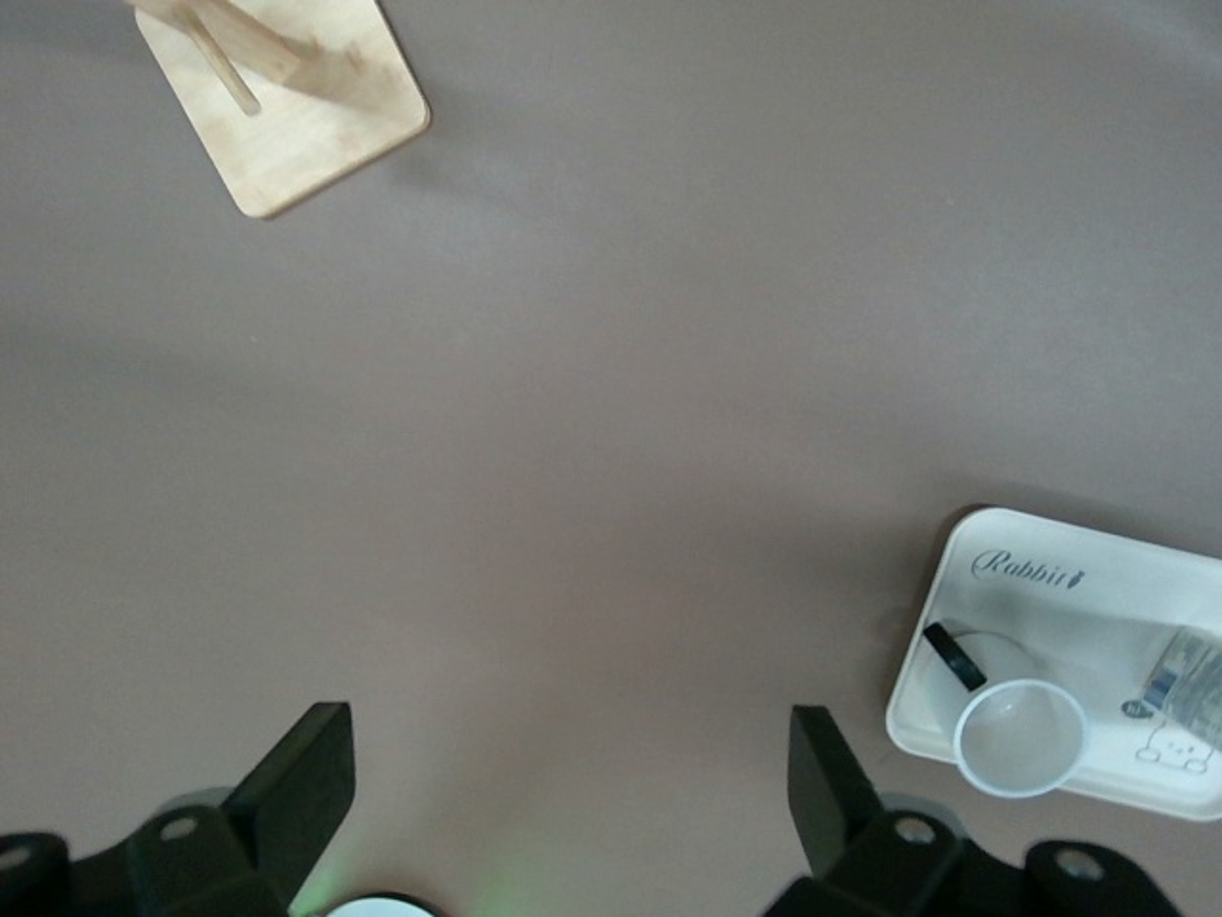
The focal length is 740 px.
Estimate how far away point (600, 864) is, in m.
0.668
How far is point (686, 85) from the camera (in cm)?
52.0
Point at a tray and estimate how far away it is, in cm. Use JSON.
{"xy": [1070, 614], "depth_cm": 58.9}
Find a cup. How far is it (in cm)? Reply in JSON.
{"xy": [1024, 736], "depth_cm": 56.7}
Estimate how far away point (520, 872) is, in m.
0.675
